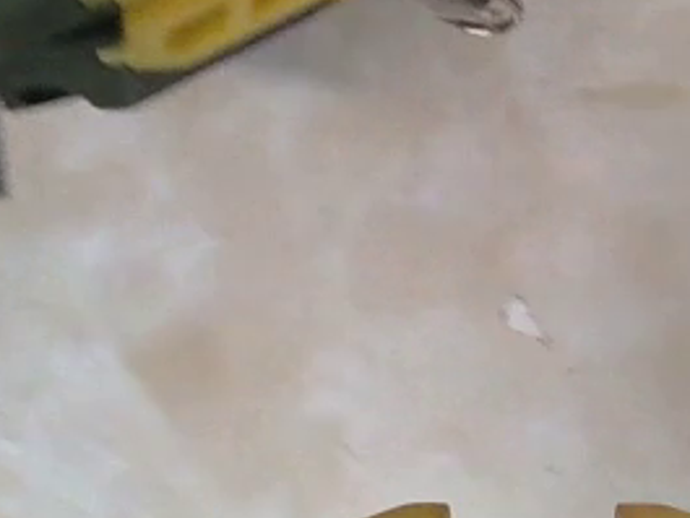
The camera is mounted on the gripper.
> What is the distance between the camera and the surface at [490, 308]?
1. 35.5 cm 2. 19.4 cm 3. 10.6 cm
2
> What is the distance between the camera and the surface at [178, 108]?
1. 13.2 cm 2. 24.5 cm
2
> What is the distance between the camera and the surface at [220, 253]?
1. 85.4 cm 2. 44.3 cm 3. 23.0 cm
3
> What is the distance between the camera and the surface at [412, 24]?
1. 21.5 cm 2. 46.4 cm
1
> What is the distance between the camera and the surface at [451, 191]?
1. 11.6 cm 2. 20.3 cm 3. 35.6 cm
2
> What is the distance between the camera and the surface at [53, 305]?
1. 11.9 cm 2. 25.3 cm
2
